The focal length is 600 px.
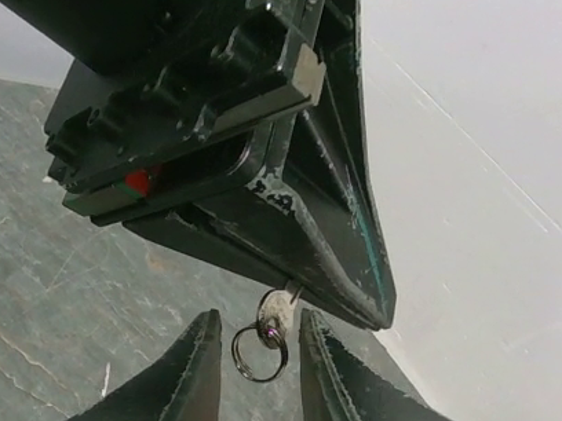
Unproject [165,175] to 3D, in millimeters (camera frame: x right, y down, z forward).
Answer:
(-25, -7, 129)

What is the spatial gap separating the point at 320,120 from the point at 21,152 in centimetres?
46.6

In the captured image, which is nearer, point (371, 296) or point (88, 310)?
point (371, 296)

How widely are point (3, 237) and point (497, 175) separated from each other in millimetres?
493

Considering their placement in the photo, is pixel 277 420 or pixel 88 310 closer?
pixel 88 310

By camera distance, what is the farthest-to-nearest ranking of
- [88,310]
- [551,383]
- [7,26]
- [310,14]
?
[7,26] > [551,383] > [88,310] > [310,14]

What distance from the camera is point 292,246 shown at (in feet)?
0.448

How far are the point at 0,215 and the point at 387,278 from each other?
1.303 ft

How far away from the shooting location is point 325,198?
0.157 meters

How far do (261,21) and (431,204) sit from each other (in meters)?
0.615

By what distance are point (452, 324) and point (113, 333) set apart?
39.5cm

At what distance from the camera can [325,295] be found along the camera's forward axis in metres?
0.159

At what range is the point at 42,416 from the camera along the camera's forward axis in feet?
1.213

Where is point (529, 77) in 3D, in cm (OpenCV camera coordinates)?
(25.7, -13.6, 63.2)

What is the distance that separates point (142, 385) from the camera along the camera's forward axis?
9.3 centimetres

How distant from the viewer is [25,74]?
0.716 meters

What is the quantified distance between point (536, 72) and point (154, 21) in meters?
0.593

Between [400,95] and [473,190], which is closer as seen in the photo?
[473,190]

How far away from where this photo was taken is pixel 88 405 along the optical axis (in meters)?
0.398

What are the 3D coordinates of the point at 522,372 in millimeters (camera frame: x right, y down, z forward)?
(260, 175, 634)

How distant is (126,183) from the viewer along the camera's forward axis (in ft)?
0.421

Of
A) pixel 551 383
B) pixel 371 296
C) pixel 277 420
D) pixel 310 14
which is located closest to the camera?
pixel 310 14

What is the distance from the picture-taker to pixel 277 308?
0.147 m
